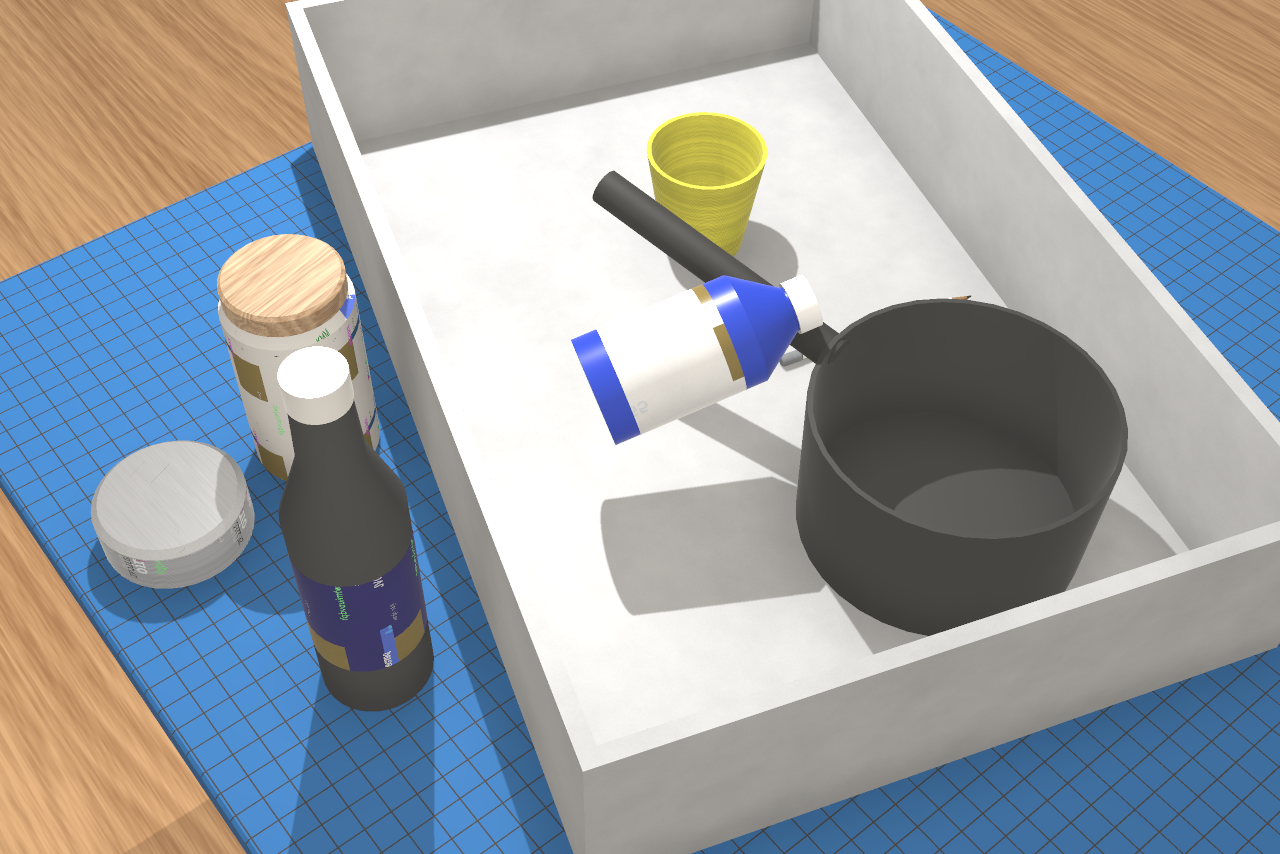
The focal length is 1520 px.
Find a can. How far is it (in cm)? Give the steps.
Location: (173, 514)
Edge pixels: (101, 543), (246, 485)
Apparent size = √((246 - 101)² + (543 - 485)²) = 156 px
Physical size ≈ 8.3 cm
Distance from the camera = focal length × physical size / apparent size = 1520 × 8.3 / 156 = 80.9 cm
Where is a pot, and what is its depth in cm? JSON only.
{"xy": [934, 445], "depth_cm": 91.5}
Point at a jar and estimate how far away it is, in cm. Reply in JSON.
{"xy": [282, 319], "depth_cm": 79.3}
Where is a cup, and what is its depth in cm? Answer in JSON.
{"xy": [708, 163], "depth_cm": 102.7}
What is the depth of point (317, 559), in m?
0.70
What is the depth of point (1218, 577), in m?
0.74
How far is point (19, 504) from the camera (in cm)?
88.8
